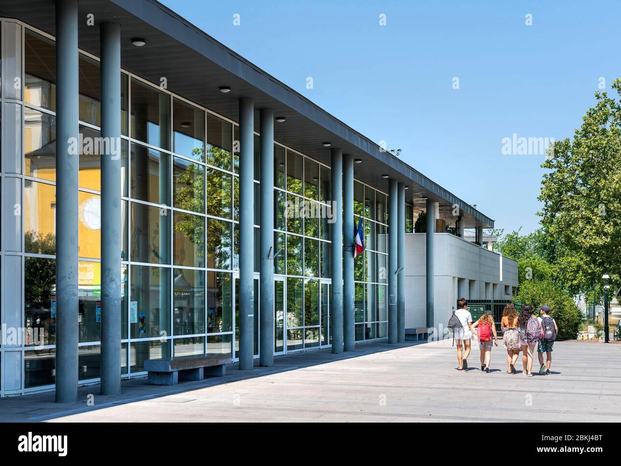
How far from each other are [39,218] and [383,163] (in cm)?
1504

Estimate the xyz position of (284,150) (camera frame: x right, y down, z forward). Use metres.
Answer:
(-0.83, -2.64, 25.27)

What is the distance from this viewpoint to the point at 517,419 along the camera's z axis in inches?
439

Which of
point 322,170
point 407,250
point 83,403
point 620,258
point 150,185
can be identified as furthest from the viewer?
point 620,258

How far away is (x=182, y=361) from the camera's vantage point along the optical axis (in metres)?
15.7

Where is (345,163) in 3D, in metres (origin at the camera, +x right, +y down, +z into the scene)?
(1.17, -2.31, 26.13)

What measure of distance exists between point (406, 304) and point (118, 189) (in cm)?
2426

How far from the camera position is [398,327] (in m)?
32.1

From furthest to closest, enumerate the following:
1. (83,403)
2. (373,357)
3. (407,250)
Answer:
(407,250), (373,357), (83,403)

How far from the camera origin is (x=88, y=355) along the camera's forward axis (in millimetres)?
15960

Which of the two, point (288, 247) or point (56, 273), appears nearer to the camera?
point (56, 273)

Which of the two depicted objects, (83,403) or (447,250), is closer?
(83,403)

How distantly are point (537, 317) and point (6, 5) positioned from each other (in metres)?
13.5

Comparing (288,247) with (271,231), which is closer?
(271,231)

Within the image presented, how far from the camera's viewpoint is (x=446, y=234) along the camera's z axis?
37658mm

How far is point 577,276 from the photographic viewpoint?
47880 mm

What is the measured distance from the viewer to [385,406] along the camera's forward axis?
41.2 feet

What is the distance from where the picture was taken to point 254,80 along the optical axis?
18.1 metres

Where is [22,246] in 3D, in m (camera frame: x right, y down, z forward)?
(-5.29, 0.25, 14.43)

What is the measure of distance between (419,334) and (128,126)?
64.8 feet

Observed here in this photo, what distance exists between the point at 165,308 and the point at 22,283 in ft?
15.4

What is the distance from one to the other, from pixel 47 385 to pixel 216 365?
3732 mm

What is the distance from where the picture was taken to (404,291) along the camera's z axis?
1415 inches
